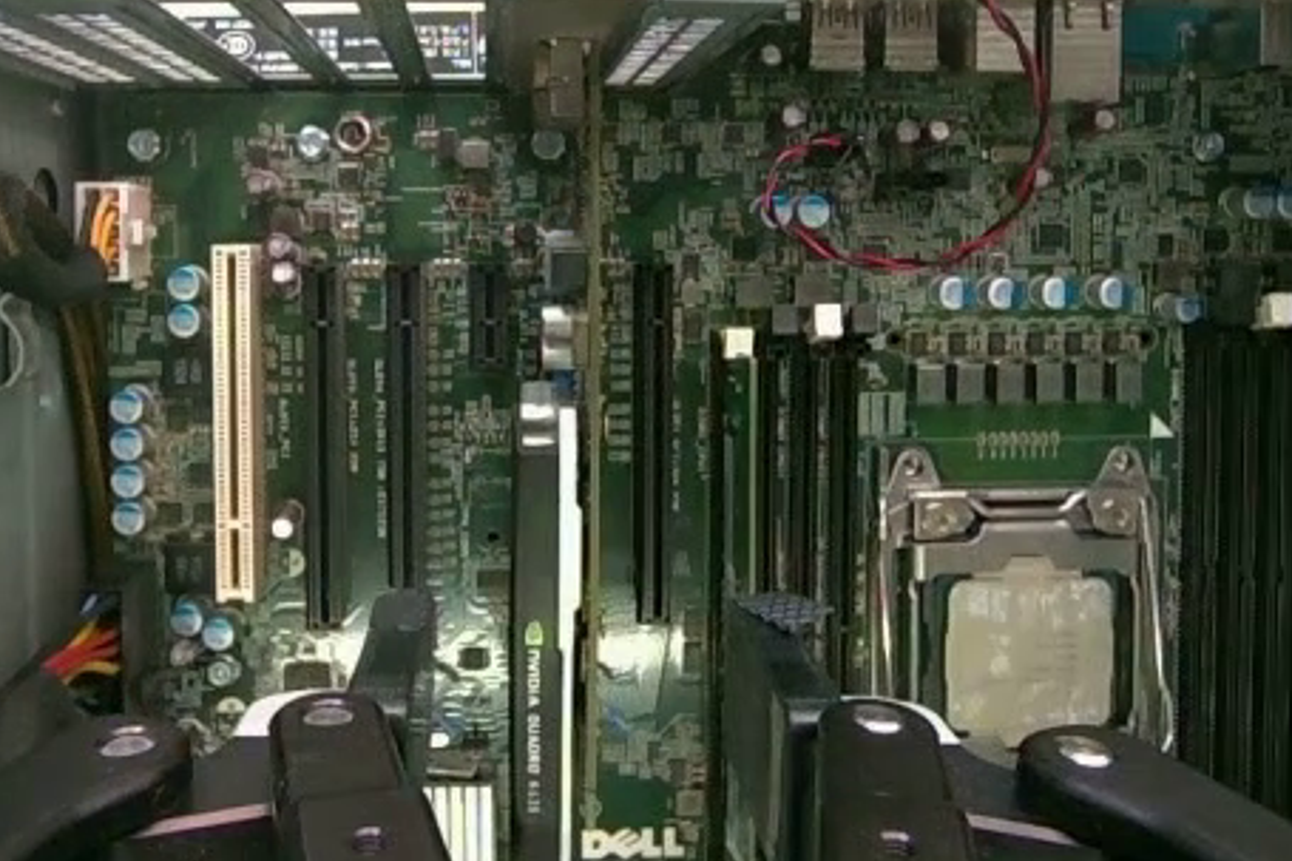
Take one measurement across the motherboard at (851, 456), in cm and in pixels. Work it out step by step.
Real span ≈ 29.7 cm
Edge pixels: (110, 486), (1285, 440)
Span in pixels = √((1285 - 110)² + (486 - 440)²) = 1176 px
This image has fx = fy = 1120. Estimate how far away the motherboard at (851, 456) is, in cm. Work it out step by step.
Depth = focal length × real span / span in pixels = 1120 × 29.7 / 1176 = 28.3 cm
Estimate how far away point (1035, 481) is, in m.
0.286
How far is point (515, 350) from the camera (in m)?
0.281
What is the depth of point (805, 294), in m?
0.280
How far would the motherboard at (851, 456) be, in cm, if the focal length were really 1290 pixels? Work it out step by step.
Depth = focal length × real span / span in pixels = 1290 × 29.7 / 1176 = 32.6 cm
